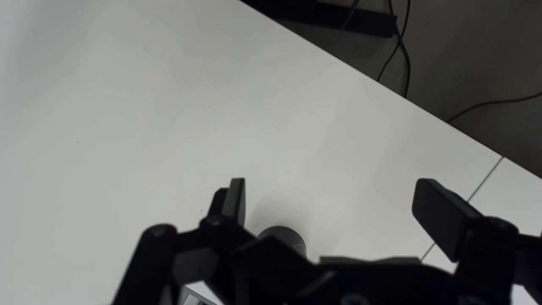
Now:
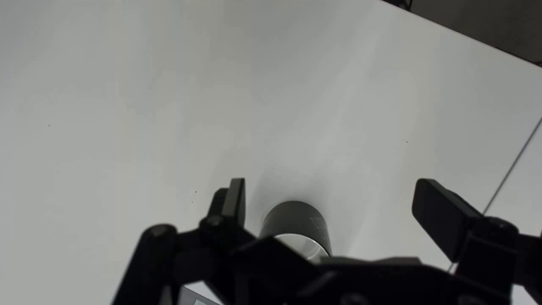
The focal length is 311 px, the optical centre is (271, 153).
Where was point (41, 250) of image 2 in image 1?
[60, 244]
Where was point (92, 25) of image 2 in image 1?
[124, 62]
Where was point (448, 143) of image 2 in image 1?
[407, 195]
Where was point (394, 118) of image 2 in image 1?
[368, 170]
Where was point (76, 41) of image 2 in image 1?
[109, 73]
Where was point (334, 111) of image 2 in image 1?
[322, 159]
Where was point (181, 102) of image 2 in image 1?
[196, 136]
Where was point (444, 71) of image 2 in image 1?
[411, 139]
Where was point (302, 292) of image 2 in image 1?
on the gripper
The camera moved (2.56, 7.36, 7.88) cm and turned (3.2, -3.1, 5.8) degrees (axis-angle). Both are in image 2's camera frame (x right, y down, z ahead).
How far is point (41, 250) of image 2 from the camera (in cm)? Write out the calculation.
In image 1: (60, 244)
Lens distortion: small
Corrected for the turn = (60, 244) rotated by (-3.2, 3.1, -5.8) degrees = (91, 280)
Parallax in x = 91 - 41 = 50 px
Pixels from centre = 91 - 271 = -180 px
Depth = (focal length × move right - pixels from centre × move ahead) / parallax = (311 × 2.56 - (-180) × 7.88) / 50 = (796.16 - (-1418.4)) / 50 = 2214.56 / 50 = 44.3 cm
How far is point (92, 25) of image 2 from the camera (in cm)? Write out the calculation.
In image 1: (124, 62)
Lens distortion: small
Corrected for the turn = (124, 62) rotated by (-3.2, 3.1, -5.8) degrees = (139, 96)
Parallax in y = 96 - 25 = 71 px
Pixels from centre = 96 - 153 = -57 px
Depth = (focal length × move down - pixels from centre × move ahead) / parallax = (311 × 7.36 - (-57) × 7.88) / 71 = (2288.96 - (-449.16)) / 71 = 2738.12 / 71 = 38.6 cm
